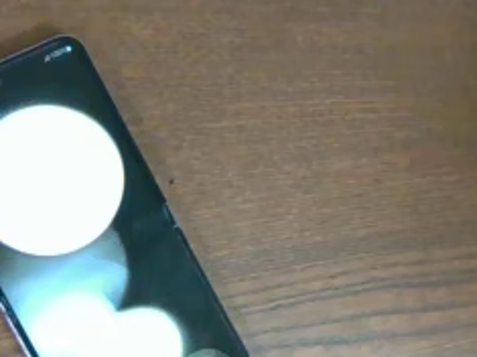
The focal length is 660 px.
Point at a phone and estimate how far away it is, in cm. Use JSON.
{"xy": [19, 134], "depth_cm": 24.6}
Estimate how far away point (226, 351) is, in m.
0.262
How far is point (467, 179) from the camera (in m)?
0.325
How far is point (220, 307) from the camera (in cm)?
26.4
